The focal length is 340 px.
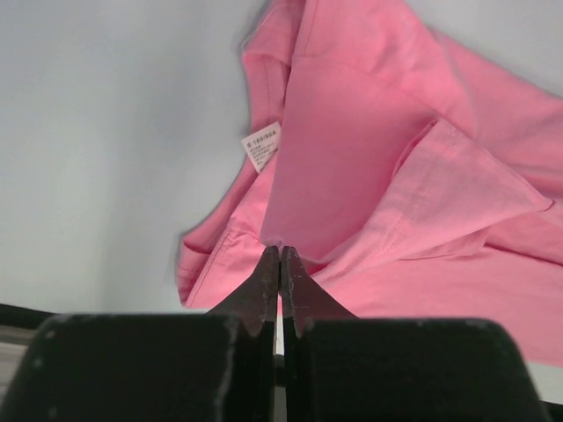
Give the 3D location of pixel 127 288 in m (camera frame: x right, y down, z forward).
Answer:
(-0.133, 0.063, 0.288)

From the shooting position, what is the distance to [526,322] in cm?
34.6

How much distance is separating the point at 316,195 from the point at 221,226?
79mm

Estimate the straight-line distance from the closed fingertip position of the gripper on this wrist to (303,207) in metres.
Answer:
0.119

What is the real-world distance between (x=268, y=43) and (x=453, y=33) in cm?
13.5

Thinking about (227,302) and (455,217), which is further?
(455,217)

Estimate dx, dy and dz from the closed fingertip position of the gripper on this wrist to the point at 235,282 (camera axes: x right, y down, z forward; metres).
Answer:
(-0.038, 0.038, 0.131)

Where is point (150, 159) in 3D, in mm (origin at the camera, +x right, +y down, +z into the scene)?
(-99, -40, 254)

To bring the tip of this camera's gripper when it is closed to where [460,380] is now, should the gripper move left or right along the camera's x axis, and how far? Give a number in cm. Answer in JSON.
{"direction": "right", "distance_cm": 1.8}

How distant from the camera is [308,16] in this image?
21.6 centimetres

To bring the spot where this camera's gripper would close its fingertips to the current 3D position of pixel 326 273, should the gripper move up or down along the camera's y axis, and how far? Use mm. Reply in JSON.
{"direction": "down", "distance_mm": 29}

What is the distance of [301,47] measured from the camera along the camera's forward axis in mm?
226

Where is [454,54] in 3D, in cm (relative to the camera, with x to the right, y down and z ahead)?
(12.3, -11.5, 24.6)

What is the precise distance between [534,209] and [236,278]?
0.240 metres

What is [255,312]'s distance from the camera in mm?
79

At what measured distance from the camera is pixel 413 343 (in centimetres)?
3.3

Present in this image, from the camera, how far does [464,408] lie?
0.029 metres

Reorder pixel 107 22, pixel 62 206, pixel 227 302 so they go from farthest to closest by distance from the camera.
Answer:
pixel 62 206 → pixel 107 22 → pixel 227 302

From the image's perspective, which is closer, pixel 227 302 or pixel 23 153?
pixel 227 302

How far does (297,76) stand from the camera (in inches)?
9.28

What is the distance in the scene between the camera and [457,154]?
0.256 meters

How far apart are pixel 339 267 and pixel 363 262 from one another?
1.9 cm

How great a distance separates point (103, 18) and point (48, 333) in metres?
0.251

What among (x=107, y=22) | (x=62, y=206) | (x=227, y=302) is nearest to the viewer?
(x=227, y=302)

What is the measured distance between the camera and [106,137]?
0.246 meters

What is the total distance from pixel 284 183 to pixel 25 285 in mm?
227
